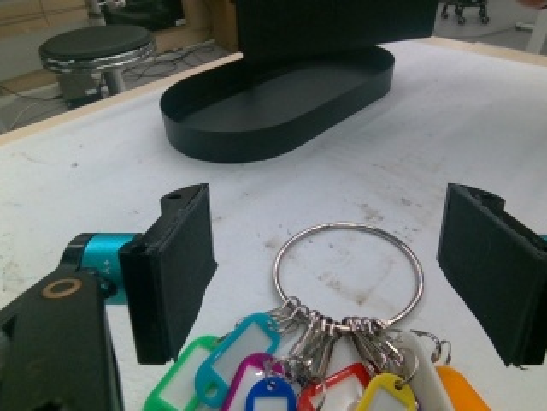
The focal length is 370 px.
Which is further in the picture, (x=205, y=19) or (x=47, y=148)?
(x=205, y=19)

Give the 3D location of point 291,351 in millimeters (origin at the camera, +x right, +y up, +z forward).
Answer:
(9, -69, 175)

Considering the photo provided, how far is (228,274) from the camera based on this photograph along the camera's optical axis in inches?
8.94

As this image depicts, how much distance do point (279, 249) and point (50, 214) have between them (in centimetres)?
17.6

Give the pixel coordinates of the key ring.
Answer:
[349,271]

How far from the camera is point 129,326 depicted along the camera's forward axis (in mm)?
204

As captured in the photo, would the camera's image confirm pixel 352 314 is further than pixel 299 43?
No

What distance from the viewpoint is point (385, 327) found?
184mm

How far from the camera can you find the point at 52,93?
83.65 inches

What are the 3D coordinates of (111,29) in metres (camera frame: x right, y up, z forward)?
(-0.497, 0.541, 1.168)

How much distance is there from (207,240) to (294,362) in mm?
95

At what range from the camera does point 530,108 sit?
379 mm

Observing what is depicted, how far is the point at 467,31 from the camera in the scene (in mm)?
2747

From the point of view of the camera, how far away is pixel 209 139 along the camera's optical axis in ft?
1.02

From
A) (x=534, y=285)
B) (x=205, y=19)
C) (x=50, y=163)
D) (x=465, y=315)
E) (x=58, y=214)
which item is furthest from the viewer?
(x=205, y=19)

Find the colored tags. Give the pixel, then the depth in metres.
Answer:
[274, 386], 0.154 metres

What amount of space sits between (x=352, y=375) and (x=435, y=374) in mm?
36

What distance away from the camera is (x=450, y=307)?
19.9cm

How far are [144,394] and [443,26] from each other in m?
3.41
